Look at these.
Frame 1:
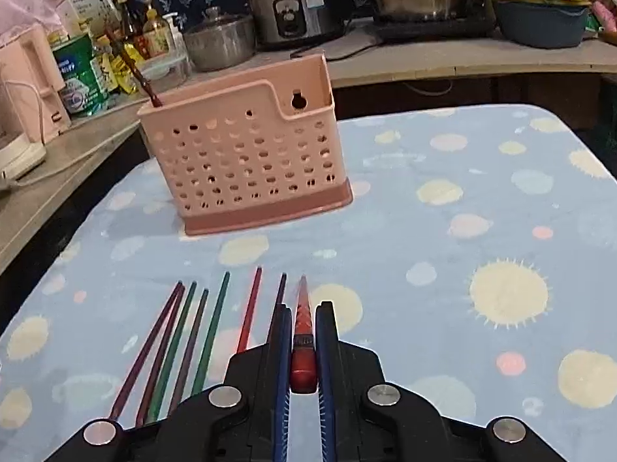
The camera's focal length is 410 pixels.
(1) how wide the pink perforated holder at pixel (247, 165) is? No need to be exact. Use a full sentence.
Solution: The real-world width of the pink perforated holder at pixel (247, 165) is close to 7 inches.
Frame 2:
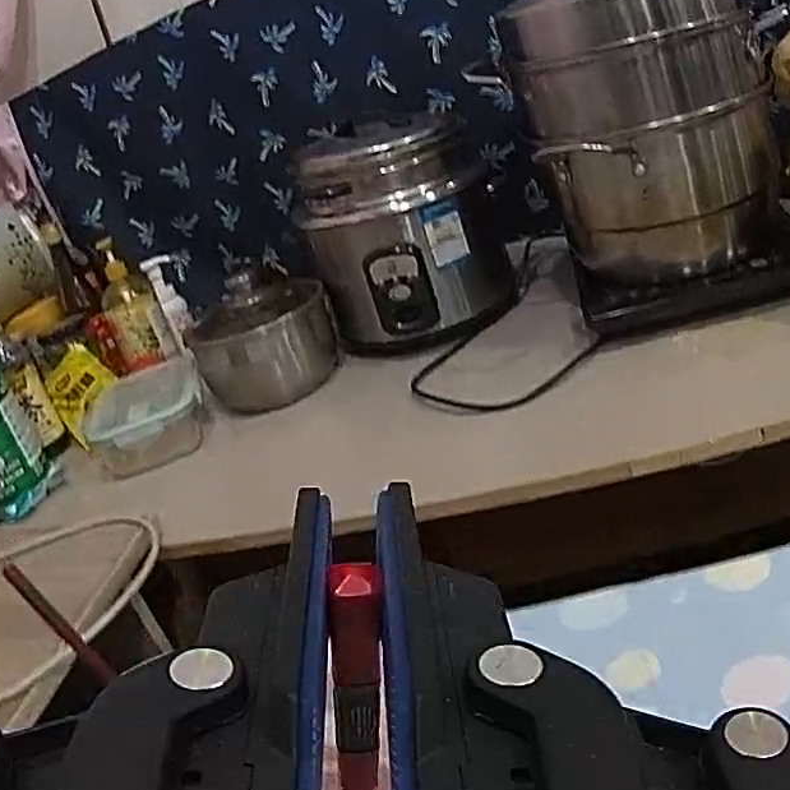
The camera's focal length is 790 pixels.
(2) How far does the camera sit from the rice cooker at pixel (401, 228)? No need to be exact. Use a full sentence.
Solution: Seen from the camera, the rice cooker at pixel (401, 228) lies at a depth of 36 inches.
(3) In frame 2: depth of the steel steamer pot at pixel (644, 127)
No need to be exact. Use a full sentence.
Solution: Relative to the camera, the steel steamer pot at pixel (644, 127) sits at a depth of 28 inches.
